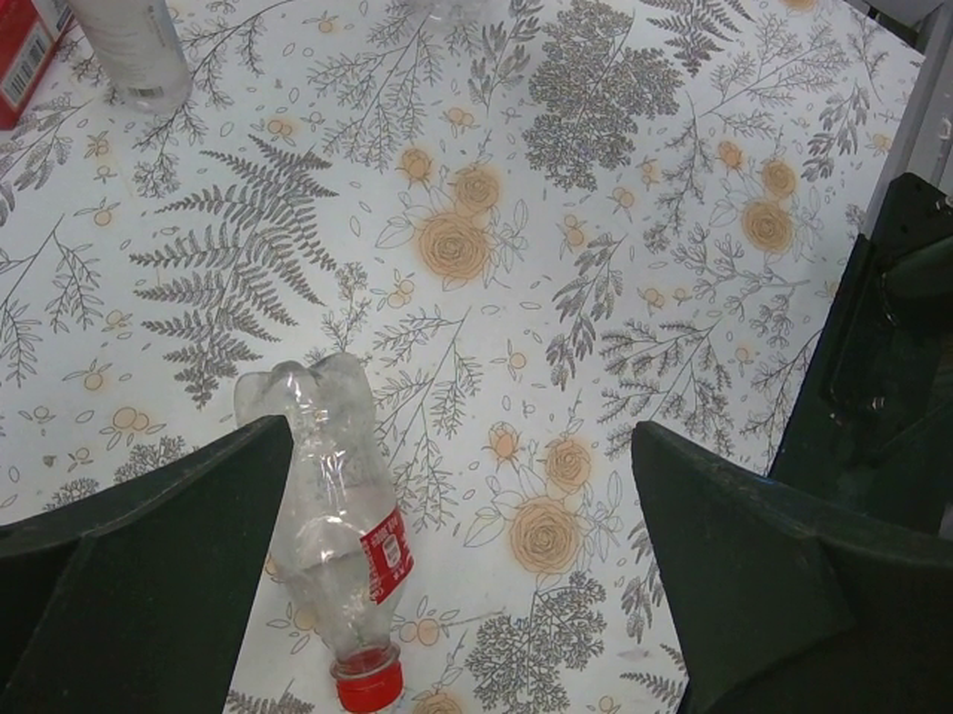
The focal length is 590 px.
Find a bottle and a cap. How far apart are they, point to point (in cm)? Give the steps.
Bottle: pixel (130, 33), depth ~ 26.9 cm
Cap: pixel (373, 692), depth ~ 25.5 cm
Difference across the image ~ 32.0 cm
Depth difference = 26.9 - 25.5 = 1.4 cm
Straight-line distance = sqrt(difference across the image**2 + depth difference**2) = sqrt(32.0**2 + 1.4**2) = 32.0 cm
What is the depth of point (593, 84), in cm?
39.1
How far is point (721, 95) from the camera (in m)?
0.412
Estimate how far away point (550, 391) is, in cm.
33.5
